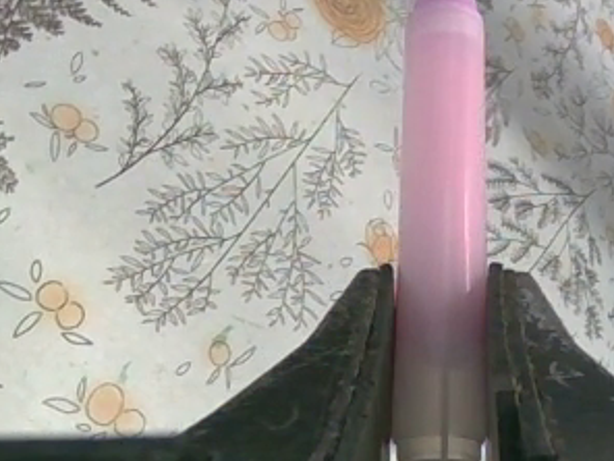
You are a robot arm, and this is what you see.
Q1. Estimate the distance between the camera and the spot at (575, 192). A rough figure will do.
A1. 47 cm

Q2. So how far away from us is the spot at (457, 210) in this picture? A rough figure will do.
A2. 14 cm

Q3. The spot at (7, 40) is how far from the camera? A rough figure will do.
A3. 31 cm

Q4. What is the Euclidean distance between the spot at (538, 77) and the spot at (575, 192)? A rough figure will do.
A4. 7 cm

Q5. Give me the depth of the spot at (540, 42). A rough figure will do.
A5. 49 cm

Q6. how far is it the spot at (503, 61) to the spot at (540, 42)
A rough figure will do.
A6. 4 cm

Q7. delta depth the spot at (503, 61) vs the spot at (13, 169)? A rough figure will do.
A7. 17 cm

